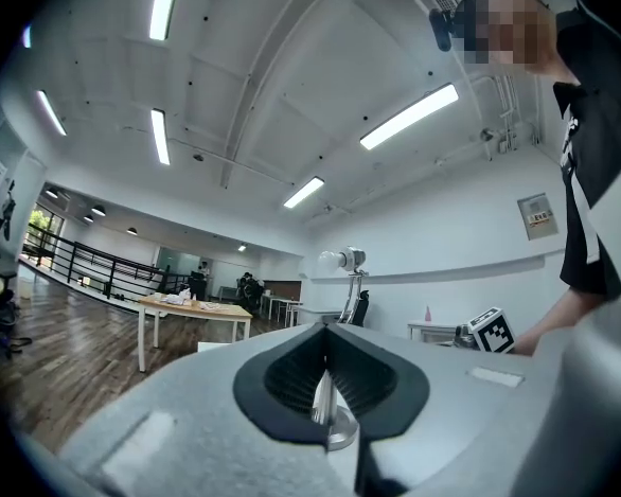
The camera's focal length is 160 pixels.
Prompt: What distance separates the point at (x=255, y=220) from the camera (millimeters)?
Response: 4150

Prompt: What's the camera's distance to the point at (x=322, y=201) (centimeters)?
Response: 357.8

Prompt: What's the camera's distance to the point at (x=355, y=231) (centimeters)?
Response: 350.8

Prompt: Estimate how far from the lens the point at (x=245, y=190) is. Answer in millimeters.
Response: 3883

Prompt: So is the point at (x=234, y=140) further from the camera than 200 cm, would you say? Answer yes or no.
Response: Yes

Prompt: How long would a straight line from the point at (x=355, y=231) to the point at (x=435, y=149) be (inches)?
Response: 88.3

